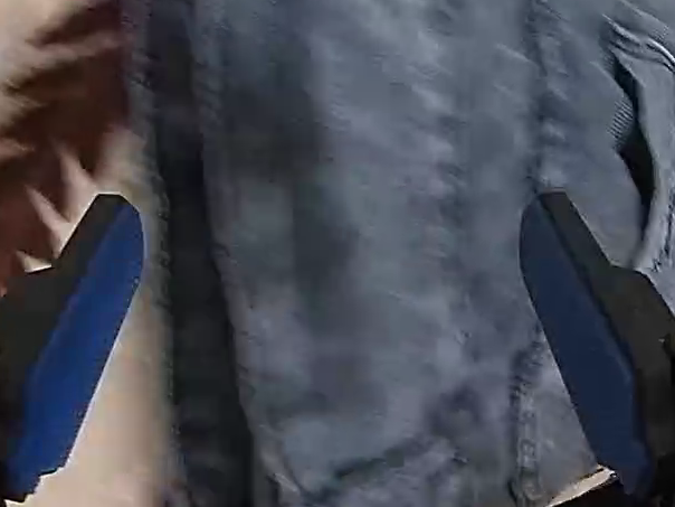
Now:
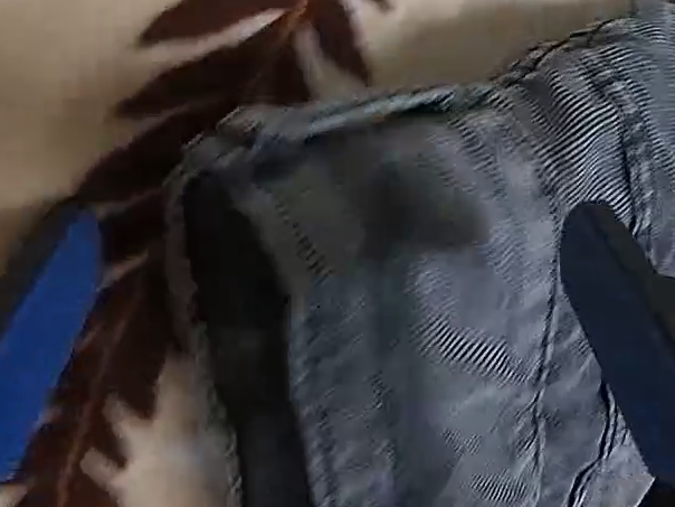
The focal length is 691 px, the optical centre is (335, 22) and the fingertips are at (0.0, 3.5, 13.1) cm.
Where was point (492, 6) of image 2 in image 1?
out of view
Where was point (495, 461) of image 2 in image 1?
[407, 281]
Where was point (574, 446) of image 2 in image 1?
[502, 308]
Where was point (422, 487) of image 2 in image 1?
[330, 284]
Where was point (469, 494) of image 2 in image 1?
[380, 305]
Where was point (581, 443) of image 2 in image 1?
[509, 307]
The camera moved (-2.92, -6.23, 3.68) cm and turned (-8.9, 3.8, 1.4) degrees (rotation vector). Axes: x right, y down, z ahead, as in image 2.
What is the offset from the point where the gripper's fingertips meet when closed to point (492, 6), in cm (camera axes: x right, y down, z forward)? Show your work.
In image 1: out of view, so can't triangulate
Estimated depth ≈ 19.4 cm
Right of the camera = (x - centre x) · depth / focal length = (492 - 335) · 19.4 / 691 = 4.4 cm
Down from the camera = (y - centre y) · depth / focal length = (6 - 22) · 19.4 / 691 = -0.4 cm
From the fingertips = (right, down, depth) - fingertips = (4.4, -0.4, 19.4) - (0.0, 3.5, 13.1) = (4.4, -3.9, 6.3) cm
If I closed now, would that point be between the fingertips? no
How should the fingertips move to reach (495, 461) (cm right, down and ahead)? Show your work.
In image 1: (407, 281)
Lens distortion: too large to triangulate
Estimated depth ≈ 12.3 cm
Right of the camera ≈ 3.4 cm
Down from the camera ≈ 9.4 cm
From the fingertips = (right, down, depth) - fingertips = (3.4, 9.4, 12.3) - (0.0, 3.5, 13.1) = (3.4, 5.9, -0.8) cm
If I closed now, would that point be between the fingertips? no
